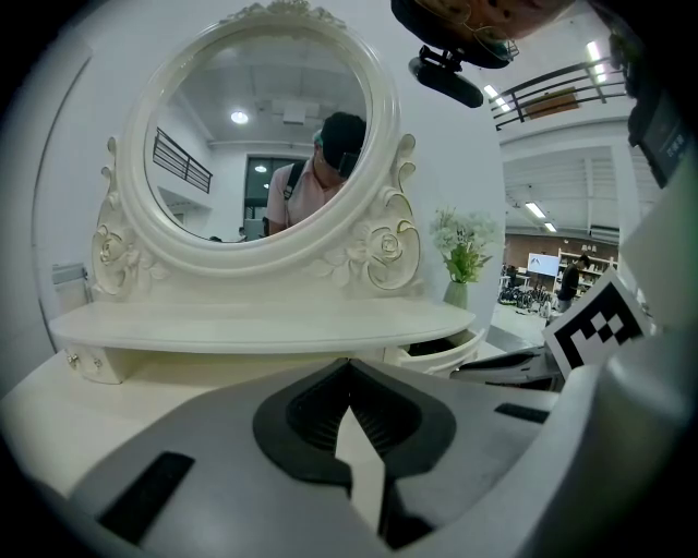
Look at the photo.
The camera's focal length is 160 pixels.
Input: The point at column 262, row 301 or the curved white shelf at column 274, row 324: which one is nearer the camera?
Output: curved white shelf at column 274, row 324
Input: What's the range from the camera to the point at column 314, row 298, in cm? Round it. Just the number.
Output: 27
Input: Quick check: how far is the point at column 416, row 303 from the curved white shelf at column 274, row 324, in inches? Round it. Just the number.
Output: 9
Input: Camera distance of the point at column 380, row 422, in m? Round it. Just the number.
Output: 0.07
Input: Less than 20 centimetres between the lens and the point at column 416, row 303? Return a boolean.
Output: false
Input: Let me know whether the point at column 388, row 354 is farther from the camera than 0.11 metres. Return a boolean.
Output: true
